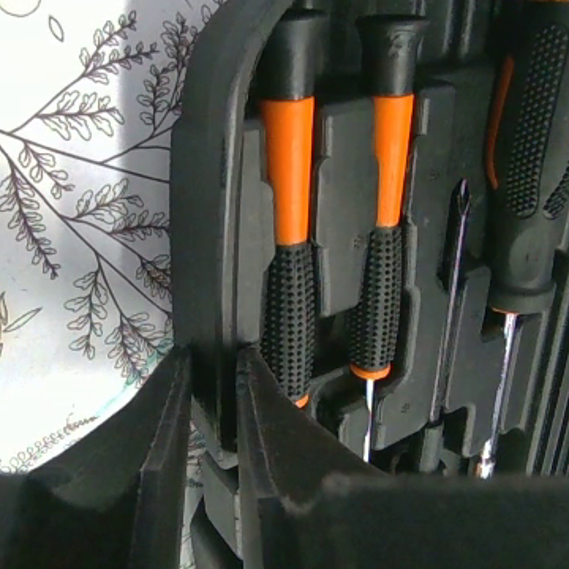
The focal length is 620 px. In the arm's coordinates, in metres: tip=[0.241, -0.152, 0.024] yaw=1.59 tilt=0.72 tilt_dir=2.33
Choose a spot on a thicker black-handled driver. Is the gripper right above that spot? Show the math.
Thicker black-handled driver: pixel (288, 64)
Going straight down, the gripper lands at: (179, 333)
Error right in the picture: about 0.012 m
Error up in the picture: about 0.068 m
Picture right, in the arm's axes = (cos(yaw), sin(yaw)) = (cos(1.59), sin(1.59)) = (-0.019, 1.000)
Picture up, in the arm's axes = (-sin(yaw), cos(yaw)) = (-1.000, -0.019)
Move = error right * picture right + error up * picture up = 0.012 * (-0.019, 1.000) + 0.068 * (-1.000, -0.019) = (-0.068, 0.011) m
Target = tip + move = (0.241, -0.152) + (-0.068, 0.011) = (0.173, -0.141) m
Length of the move = sqrt((-0.068)^2 + 0.011^2) = 0.069 m
Lined up (within 0.02 m)? 0.069 >= 0.02, so no
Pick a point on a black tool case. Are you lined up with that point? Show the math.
Black tool case: pixel (568, 419)
Going straight down, the gripper lands at: (179, 333)
Error right in the picture: about 0.160 m
Error up in the picture: about -0.072 m
Picture right, in the arm's axes = (cos(yaw), sin(yaw)) = (cos(1.59), sin(1.59)) = (-0.019, 1.000)
Picture up, in the arm's axes = (-sin(yaw), cos(yaw)) = (-1.000, -0.019)
Move = error right * picture right + error up * picture up = 0.160 * (-0.019, 1.000) + (-0.072) * (-1.000, -0.019) = (0.069, 0.161) m
Target = tip + move = (0.241, -0.152) + (0.069, 0.161) = (0.310, 0.009) m
Length of the move = sqrt(0.069^2 + 0.161^2) = 0.175 m
Lined up (within 0.02 m)? 0.175 >= 0.02, so no
